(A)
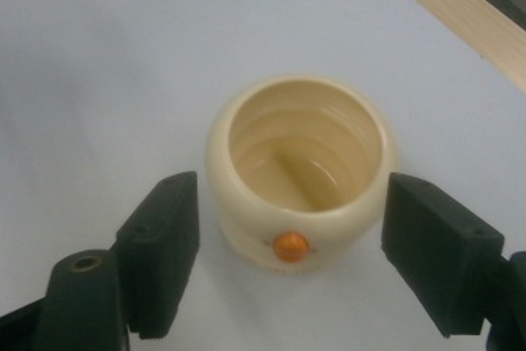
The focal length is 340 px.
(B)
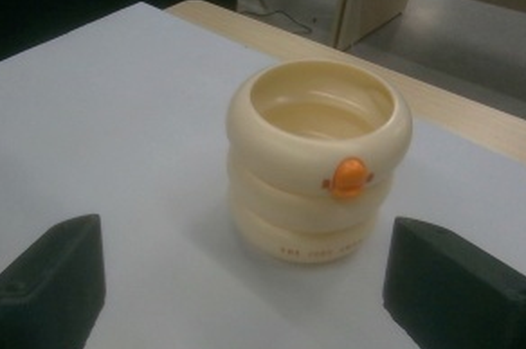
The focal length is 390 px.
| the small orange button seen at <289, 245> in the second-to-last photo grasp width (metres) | 0.017 |
